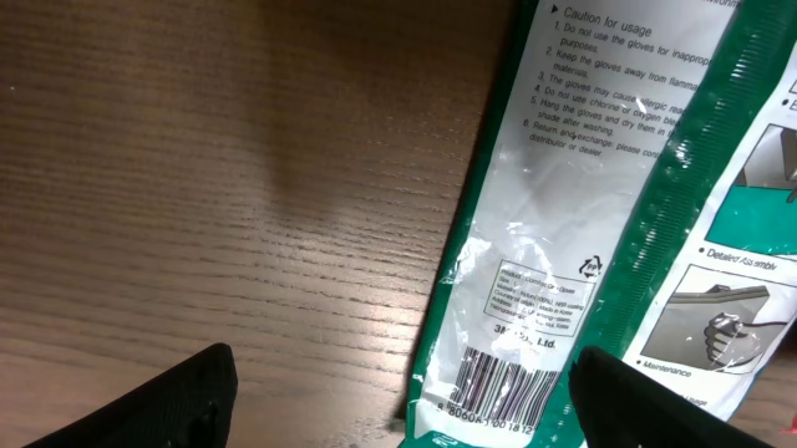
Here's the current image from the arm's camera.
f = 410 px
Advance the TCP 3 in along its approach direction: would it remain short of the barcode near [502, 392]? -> no
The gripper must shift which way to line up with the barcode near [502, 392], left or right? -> right
